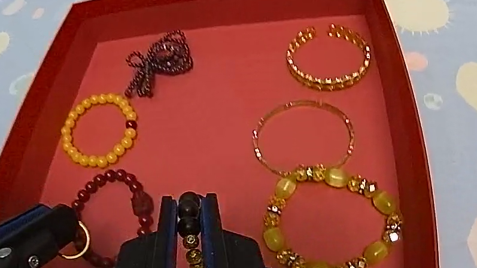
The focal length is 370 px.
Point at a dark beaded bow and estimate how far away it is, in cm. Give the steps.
Position in the image: (169, 57)
Endpoints: (131, 79), (189, 48)
Size in pixels = sqrt((189 - 131)**2 + (79 - 48)**2) = 66 px
Real size ~ 5.0 cm
Distance from the camera = focal length * real size / size in pixels = 370 * 5.0 / 66 = 28.0 cm
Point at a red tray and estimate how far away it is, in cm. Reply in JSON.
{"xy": [239, 21], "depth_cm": 28.6}
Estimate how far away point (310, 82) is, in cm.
23.2
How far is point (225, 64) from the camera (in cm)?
27.0
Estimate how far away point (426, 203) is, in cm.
13.1
